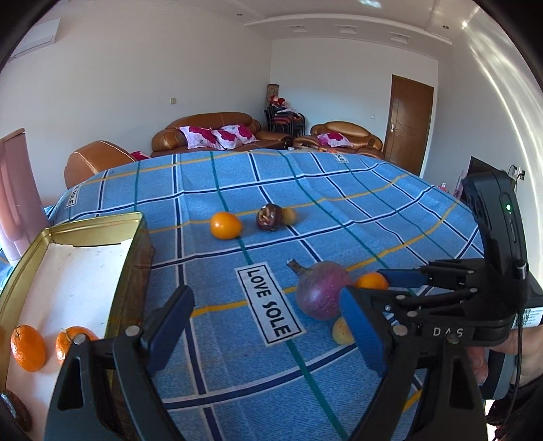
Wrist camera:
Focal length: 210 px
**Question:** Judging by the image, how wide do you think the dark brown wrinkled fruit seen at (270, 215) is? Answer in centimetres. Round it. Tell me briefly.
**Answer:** Approximately 4 cm.

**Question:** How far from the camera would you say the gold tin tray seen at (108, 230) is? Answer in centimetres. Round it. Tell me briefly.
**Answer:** About 22 cm from the camera.

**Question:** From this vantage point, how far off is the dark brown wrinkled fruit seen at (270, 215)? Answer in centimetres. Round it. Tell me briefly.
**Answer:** Close to 28 cm.

